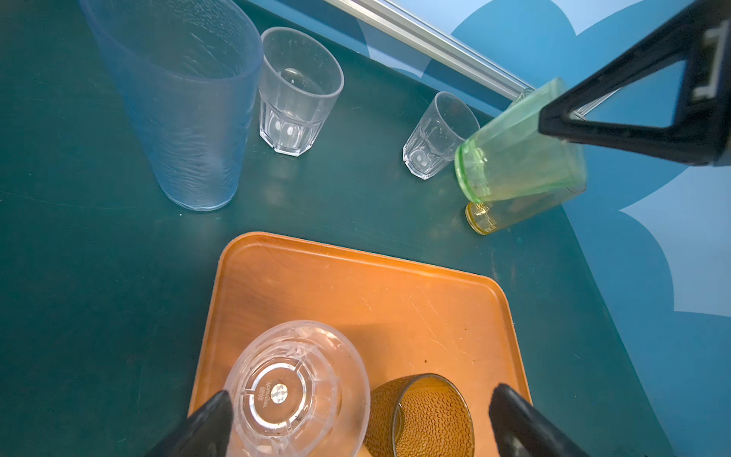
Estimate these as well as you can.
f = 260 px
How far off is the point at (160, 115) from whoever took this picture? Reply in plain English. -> The depth is 14 centimetres.
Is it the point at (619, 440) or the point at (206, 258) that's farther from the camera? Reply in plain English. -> The point at (619, 440) is the more distant one.
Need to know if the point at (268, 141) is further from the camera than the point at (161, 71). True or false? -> True
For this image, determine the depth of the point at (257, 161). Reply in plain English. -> Close to 29 centimetres.
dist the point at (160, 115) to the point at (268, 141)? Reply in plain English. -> Best guess: 16 centimetres.
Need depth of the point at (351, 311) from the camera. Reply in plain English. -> Roughly 27 centimetres.
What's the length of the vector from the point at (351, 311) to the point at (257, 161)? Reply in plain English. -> Looks like 19 centimetres.
